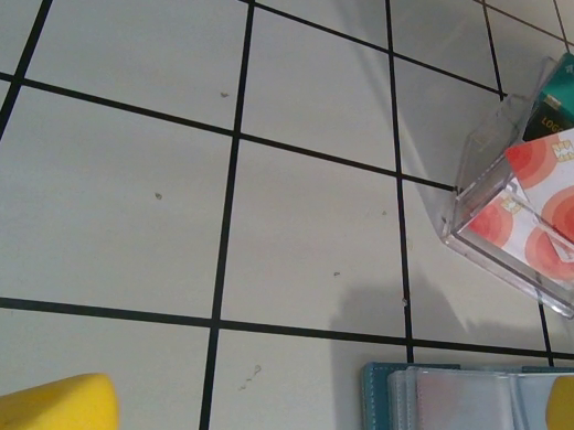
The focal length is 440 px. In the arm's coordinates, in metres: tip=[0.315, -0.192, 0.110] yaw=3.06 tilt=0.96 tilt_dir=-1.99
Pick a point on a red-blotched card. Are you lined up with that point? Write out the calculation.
Red-blotched card: at (570, 176)
Spot straight below the gripper: (223, 415)
Gap right in the picture ~ 0.150 m
Gap up in the picture ~ 0.113 m
Picture right, in the arm's axes = (cos(yaw), sin(yaw)) = (cos(3.06), sin(3.06)) = (-0.997, 0.082)
Picture up, in the arm's axes = (-sin(yaw), cos(yaw)) = (-0.082, -0.997)
Move = gap right * picture right + gap up * picture up = 0.150 * (-0.997, 0.082) + 0.113 * (-0.082, -0.997) = (-0.159, -0.100) m
Goal = tip + move = (0.315, -0.192) + (-0.159, -0.100) = (0.156, -0.292) m
Length of the move = sqrt((-0.159)**2 + (-0.100)**2) = 0.188 m
Lined up (within 0.02 m)? 0.188 >= 0.02, so no
